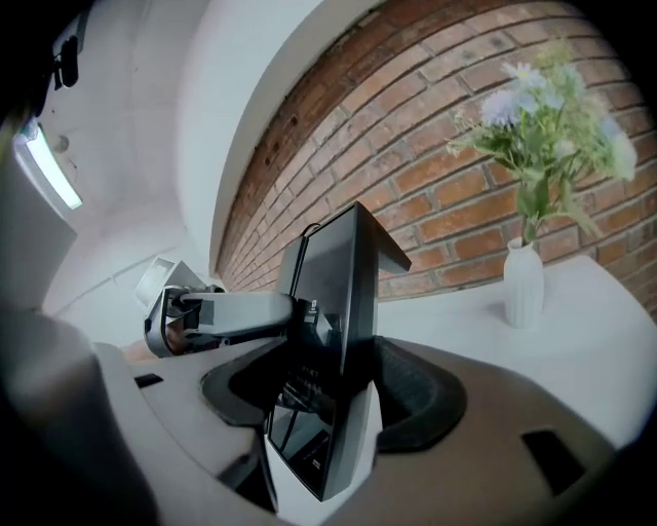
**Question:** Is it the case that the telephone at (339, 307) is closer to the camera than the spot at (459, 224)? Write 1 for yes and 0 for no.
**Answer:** 1

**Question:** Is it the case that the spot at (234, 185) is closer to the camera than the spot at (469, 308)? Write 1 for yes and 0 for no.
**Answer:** 0

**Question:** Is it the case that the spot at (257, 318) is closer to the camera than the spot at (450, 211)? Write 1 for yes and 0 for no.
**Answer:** 1

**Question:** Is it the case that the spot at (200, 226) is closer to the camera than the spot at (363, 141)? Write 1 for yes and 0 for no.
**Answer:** 0

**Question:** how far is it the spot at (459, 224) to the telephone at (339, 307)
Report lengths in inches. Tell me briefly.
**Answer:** The telephone at (339, 307) lies at a distance from the spot at (459, 224) of about 12.8 in.

